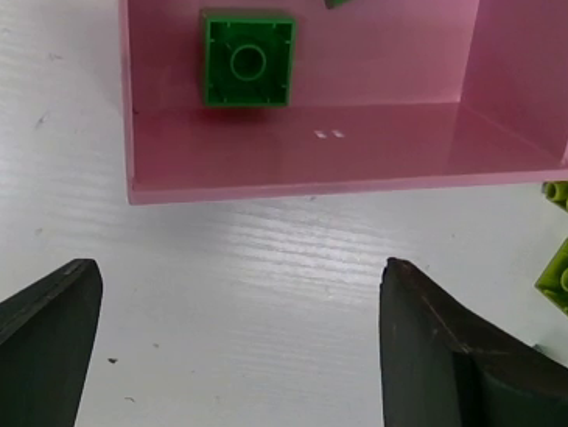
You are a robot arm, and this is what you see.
Of the point at (63, 198) and the point at (557, 2), is the latter farther from the camera?
=> No
How far into the scene is the point at (322, 125), counting from the camera? Use a full sentence.
=> Seen from the camera, the point at (322, 125) lies at a depth of 0.237 metres.
What is the depth value of the point at (518, 36)? Use a full sentence.
=> In this image, the depth of the point at (518, 36) is roughly 0.232 metres.
Report the depth value at the point at (109, 357). Use a full sentence.
=> From the viewpoint of this photo, the point at (109, 357) is 0.289 metres away.
Need depth of the point at (447, 131) from the camera. Use a full sentence.
=> Relative to the camera, the point at (447, 131) sits at a depth of 0.237 metres.
